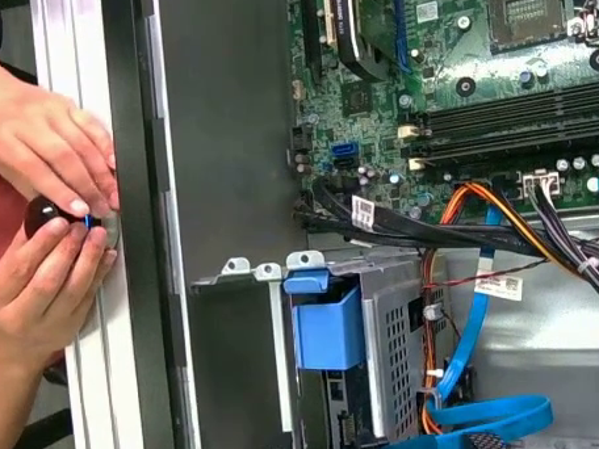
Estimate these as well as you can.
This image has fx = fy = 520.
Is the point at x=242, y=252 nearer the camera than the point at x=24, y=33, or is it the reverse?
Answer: the point at x=242, y=252
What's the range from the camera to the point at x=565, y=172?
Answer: 28 centimetres
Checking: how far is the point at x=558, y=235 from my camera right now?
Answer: 24 centimetres
